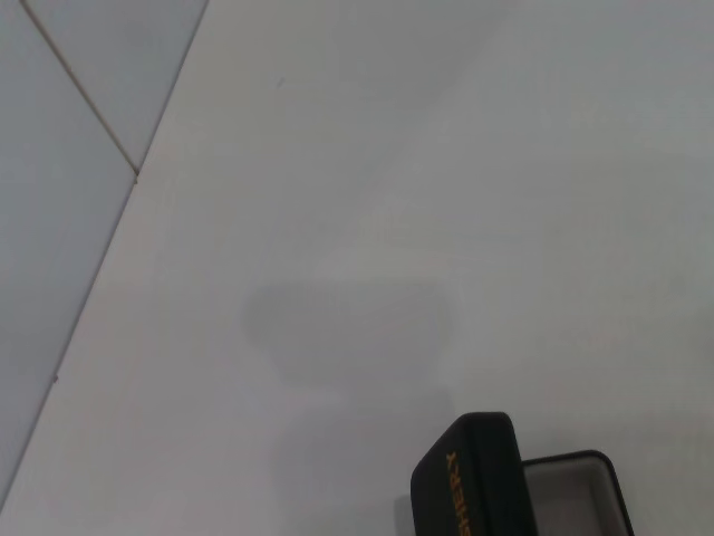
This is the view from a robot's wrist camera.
**Question:** what's the real distance point <235, 303> to point <471, 120>
[centimeters] Just the number.
**Answer:** 18.4

**Question:** what's the real distance point <331, 448> to point <76, 201>
[centimeters] Just the number.
**Answer:** 19.4

**Question:** what's the real distance point <490, 226> to point <239, 316>
[centimeters] Just the number.
**Answer:** 14.8

**Question:** camera to point <324, 487> distance pls
[centimeters] Just the number.
**Answer:** 31.7

**Question:** Can you tell how much farther the camera is from point <490, 226> than from point <331, 448>? [centimeters] Just the number.
**Answer:** 5.3

